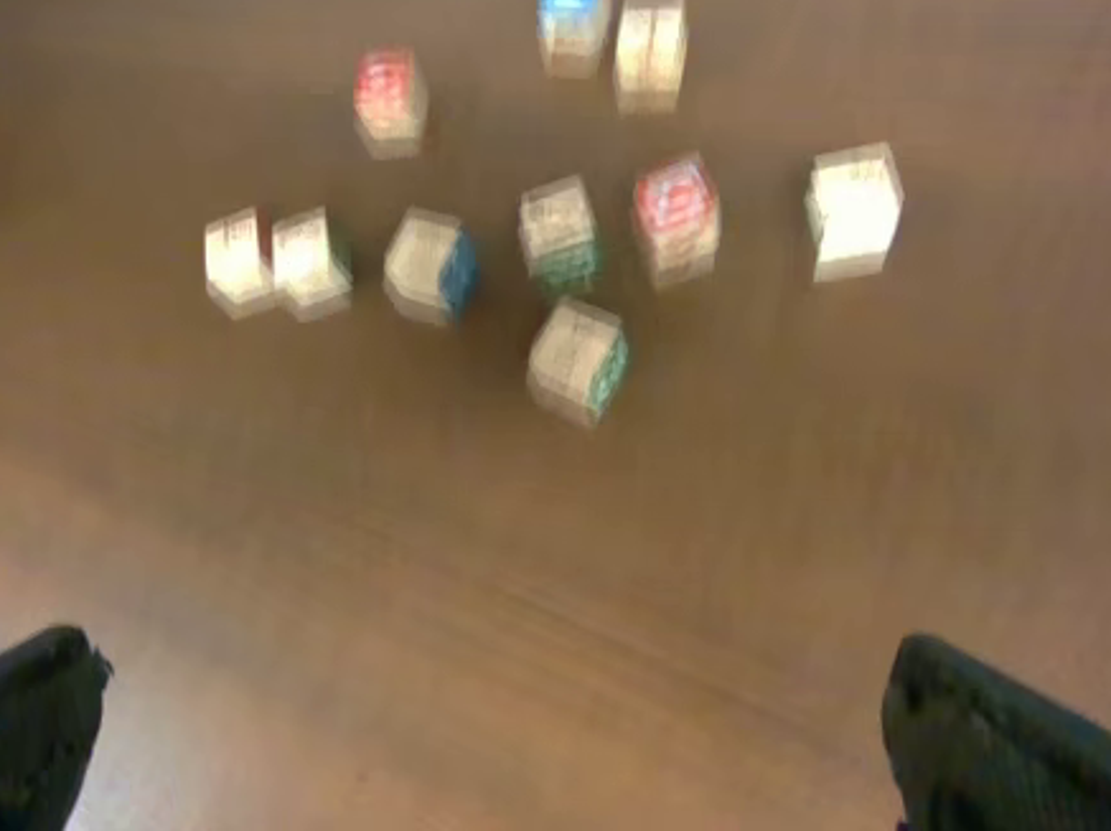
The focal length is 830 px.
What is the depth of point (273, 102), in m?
0.520
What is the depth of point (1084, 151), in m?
0.362
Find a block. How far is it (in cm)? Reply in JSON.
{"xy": [430, 268], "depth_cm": 39.2}
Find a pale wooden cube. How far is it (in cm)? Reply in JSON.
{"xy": [652, 47], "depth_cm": 41.5}
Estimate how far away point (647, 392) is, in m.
0.368
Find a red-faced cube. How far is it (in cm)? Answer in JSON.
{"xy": [674, 207], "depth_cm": 36.9}
